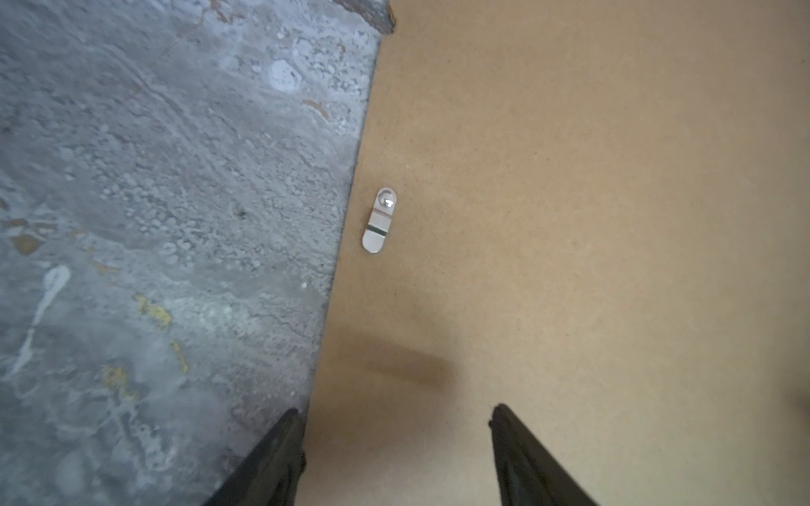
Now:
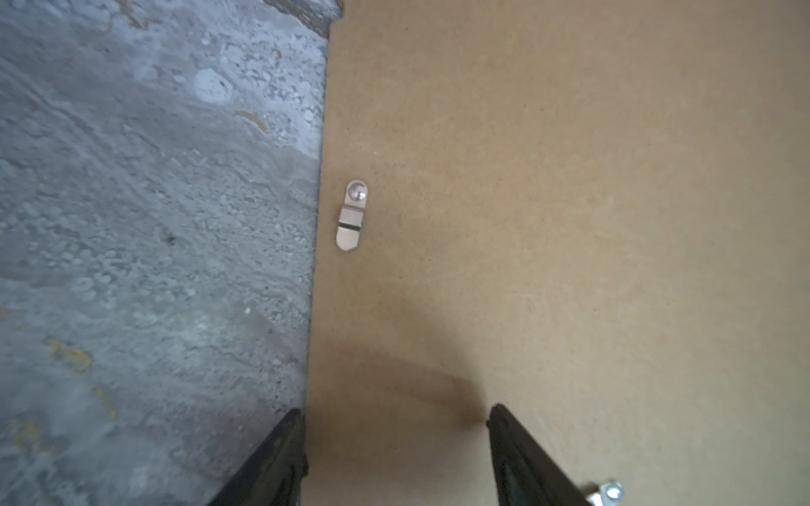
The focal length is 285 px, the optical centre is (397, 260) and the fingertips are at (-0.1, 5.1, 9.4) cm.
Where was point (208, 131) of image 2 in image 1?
[278, 117]
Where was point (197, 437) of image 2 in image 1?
[254, 398]
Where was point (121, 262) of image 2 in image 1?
[199, 231]
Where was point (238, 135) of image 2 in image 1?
[304, 122]
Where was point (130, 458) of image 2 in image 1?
[198, 410]
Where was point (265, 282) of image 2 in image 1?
[321, 260]
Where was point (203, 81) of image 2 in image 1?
[276, 71]
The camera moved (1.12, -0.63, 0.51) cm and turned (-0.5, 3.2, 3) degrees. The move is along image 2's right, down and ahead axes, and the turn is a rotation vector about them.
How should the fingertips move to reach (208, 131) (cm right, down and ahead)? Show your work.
Same point in image 1: (278, 117)
Lens distortion: small
With the camera's turn undone = (278, 117) rotated by (0.5, -3.2, -3) degrees = (251, 117)
Disparity in x = 251 - 208 = 43 px
Pixels from centre = 251 - 397 = -146 px
Depth = (focal length * move right - pixels from centre * move ahead) / disparity = (285 * 1.12 - (-146) * 0.51) / 43 = (319.2 - (-74.46)) / 43 = 393.66 / 43 = 9.2 cm
Right of the camera: about -6.1 cm
Down from the camera: about -3.9 cm
From the fingertips = (right, down, depth) - fingertips = (-6.1, -3.9, 9.2) - (-0.1, 5.1, 9.4) = (-6.0, -9.0, -0.2) cm
Between the fingers? no
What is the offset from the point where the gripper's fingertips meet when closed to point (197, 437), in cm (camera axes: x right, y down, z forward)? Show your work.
Same point in image 1: (254, 398)
Lens distortion: small
With the camera's turn undone = (254, 398) rotated by (0.5, -3.2, -3) degrees = (242, 407)
Disparity in x = 242 - 197 = 45 px
Pixels from centre = 242 - 397 = -155 px
Depth = (focal length * move right - pixels from centre * move ahead) / disparity = (285 * 1.12 - (-155) * 0.51) / 45 = (319.2 - (-79.05)) / 45 = 398.25 / 45 = 8.8 cm
Right of the camera: about -6.2 cm
Down from the camera: about 5.1 cm
From the fingertips = (right, down, depth) - fingertips = (-6.2, 5.1, 8.8) - (-0.1, 5.1, 9.4) = (-6.1, 0.0, -0.6) cm
Between the fingers? no
